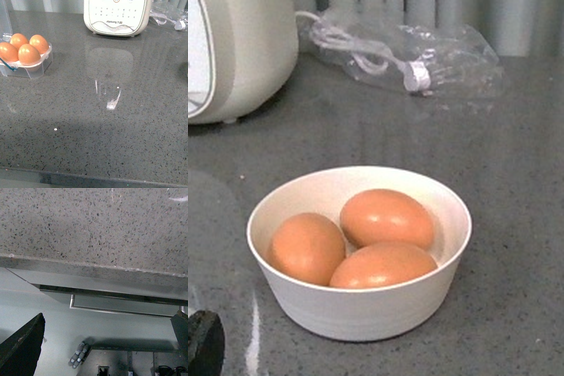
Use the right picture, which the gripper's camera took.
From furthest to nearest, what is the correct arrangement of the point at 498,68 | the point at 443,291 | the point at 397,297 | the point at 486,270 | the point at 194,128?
the point at 498,68 > the point at 194,128 > the point at 486,270 > the point at 443,291 > the point at 397,297

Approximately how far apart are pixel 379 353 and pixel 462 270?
8.3 centimetres

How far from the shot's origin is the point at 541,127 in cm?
52.0

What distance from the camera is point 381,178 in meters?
0.348

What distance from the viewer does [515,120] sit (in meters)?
0.535

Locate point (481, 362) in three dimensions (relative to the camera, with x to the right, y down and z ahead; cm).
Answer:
(5.2, 8.6, 27.3)

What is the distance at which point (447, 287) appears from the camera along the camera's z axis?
0.289m

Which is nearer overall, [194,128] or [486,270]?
[486,270]

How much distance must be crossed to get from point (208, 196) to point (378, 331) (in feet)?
0.658

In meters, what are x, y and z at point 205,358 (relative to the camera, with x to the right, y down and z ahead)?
(-0.028, 0.028, 0.093)

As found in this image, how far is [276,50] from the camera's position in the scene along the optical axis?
0.528 metres

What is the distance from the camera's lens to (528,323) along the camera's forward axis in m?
0.296

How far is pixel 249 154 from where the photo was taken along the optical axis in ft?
1.579

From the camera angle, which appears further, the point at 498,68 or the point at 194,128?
the point at 498,68

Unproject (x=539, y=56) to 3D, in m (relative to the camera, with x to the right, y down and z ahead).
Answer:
(0.211, -0.170, 0.725)

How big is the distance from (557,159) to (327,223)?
23.3 cm

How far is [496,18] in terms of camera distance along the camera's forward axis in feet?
2.348

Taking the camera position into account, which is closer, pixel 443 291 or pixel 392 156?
pixel 443 291

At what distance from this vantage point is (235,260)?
1.155ft

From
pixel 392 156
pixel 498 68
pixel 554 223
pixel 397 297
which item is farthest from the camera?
pixel 498 68

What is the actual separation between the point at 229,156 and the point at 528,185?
0.799 ft

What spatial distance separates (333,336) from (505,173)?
0.722ft
